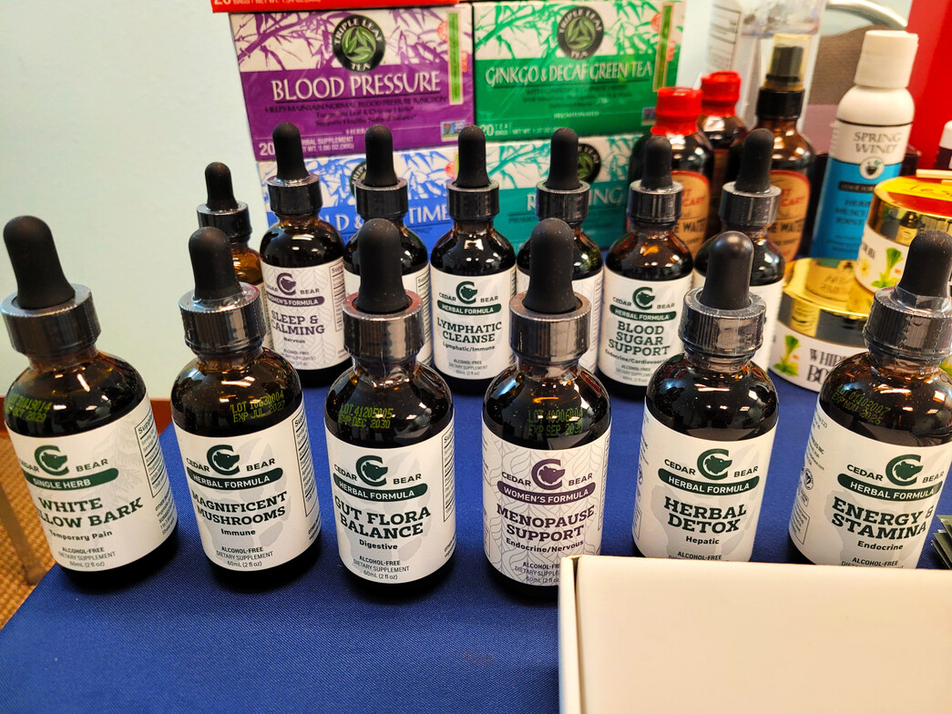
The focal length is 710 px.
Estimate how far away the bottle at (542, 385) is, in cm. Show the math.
Endpoints: (545, 219), (545, 596)
True size ≈ 11.3 cm
Size in pixels = 596 - 219 = 377 px
Distance from the camera = focal length * true size / size in pixels = 710 * 11.3 / 377 = 21.3 cm
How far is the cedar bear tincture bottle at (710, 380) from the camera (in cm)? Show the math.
Endpoints: (731, 230), (693, 559)
True size ≈ 10.1 cm
Size in pixels = sqrt((731 - 693)^2 + (559 - 230)^2) = 331 px
Distance from the camera = focal length * true size / size in pixels = 710 * 10.1 / 331 = 21.7 cm
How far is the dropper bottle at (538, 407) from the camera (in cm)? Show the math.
Endpoints: (545, 219), (545, 595)
True size ≈ 11.3 cm
Size in pixels = 595 - 219 = 376 px
Distance from the camera = focal length * true size / size in pixels = 710 * 11.3 / 376 = 21.3 cm
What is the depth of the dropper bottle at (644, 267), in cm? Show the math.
Endpoints: (662, 136), (633, 396)
True size ≈ 11.9 cm
Size in pixels = sqrt((662 - 633)^2 + (396 - 136)^2) = 262 px
Distance from the camera = focal length * true size / size in pixels = 710 * 11.9 / 262 = 32.2 cm
